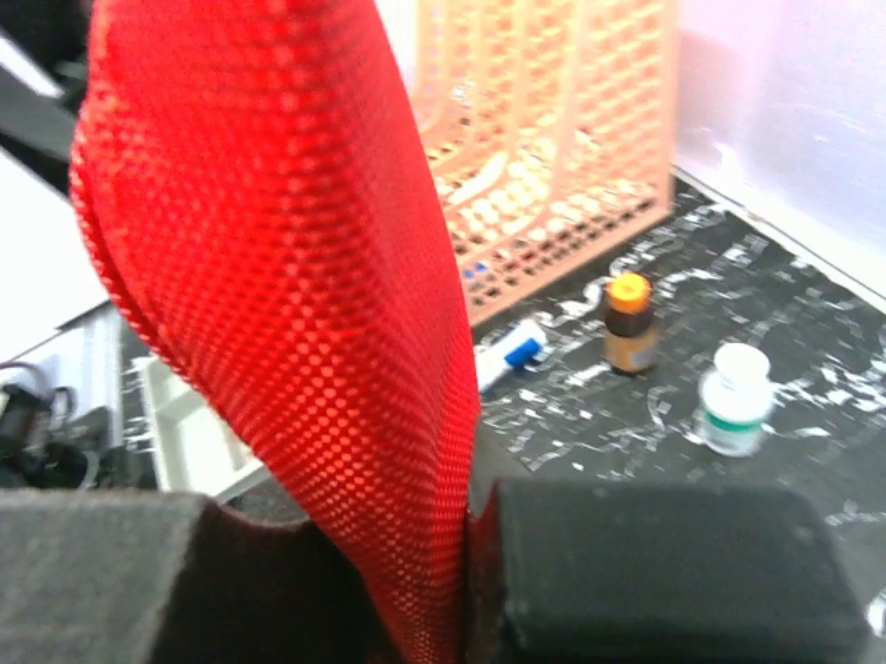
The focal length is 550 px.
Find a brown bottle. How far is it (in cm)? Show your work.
Location: (631, 331)
Endpoints: (605, 323), (655, 323)
Apparent size = 655 − 605 = 50 px
Actual size ≈ 3.9 cm
Depth = focal length × actual size ÷ apparent size = 550 × 3.9 ÷ 50 = 42.9 cm
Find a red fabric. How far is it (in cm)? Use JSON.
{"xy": [256, 204], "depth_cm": 4.8}
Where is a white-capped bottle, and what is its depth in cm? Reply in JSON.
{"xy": [737, 390], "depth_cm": 36.2}
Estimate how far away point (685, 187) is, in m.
0.604
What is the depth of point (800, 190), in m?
0.508
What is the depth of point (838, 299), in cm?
47.1
